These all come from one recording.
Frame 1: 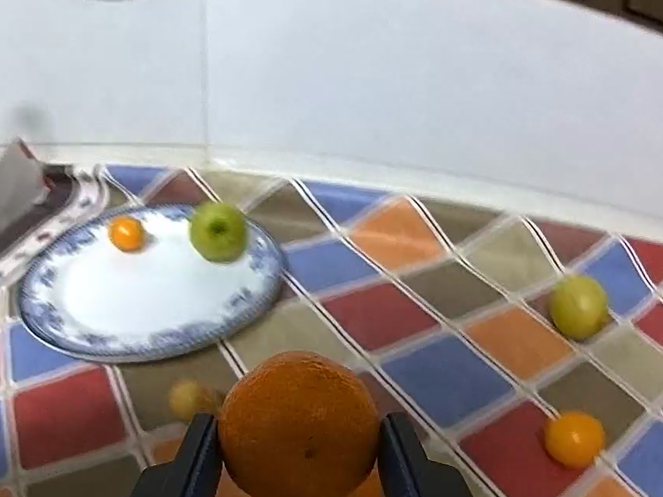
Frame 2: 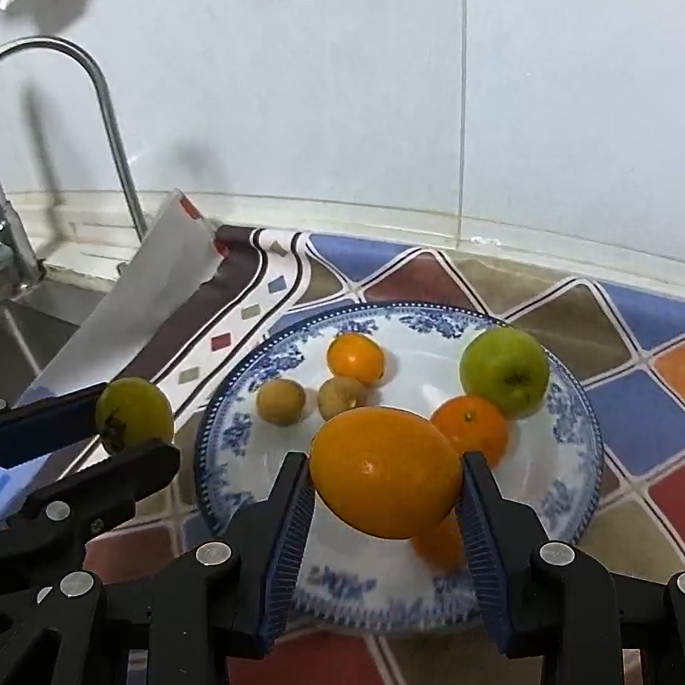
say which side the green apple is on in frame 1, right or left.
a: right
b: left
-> b
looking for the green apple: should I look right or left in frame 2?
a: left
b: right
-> b
